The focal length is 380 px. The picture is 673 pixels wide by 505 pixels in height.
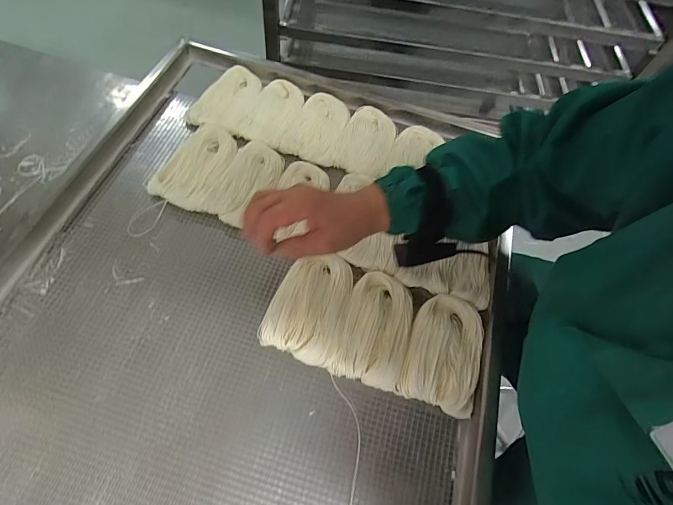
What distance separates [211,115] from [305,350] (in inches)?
15.41

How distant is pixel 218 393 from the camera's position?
418 millimetres

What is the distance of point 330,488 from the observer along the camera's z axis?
394mm

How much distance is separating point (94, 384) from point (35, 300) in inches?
5.19

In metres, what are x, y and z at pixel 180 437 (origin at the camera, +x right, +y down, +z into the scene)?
(-0.162, 0.193, 0.399)

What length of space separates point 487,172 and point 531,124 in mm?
70

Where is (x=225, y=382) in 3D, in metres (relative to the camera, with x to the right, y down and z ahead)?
(-0.122, 0.143, 0.423)

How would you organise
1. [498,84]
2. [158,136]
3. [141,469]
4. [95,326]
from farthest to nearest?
[498,84]
[158,136]
[95,326]
[141,469]

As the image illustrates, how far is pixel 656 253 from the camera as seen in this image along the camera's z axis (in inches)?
10.11

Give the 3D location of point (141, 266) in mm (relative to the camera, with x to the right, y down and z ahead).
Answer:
(-246, 18, 484)

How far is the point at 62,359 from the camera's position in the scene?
42.1cm

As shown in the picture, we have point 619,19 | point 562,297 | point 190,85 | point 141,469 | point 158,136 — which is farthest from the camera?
point 619,19

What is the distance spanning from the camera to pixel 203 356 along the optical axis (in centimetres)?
43.3

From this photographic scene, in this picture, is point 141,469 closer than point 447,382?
Yes

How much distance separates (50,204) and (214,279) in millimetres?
252

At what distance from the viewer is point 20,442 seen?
1.268ft

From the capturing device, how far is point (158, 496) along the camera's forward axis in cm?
37.5

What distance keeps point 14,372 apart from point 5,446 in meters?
0.07

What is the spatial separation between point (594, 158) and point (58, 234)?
1.958ft

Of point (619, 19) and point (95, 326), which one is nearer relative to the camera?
point (95, 326)

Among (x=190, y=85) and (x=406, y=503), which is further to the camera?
(x=190, y=85)

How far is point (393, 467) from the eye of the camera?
1.341 feet

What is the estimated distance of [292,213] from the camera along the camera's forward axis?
37.3cm
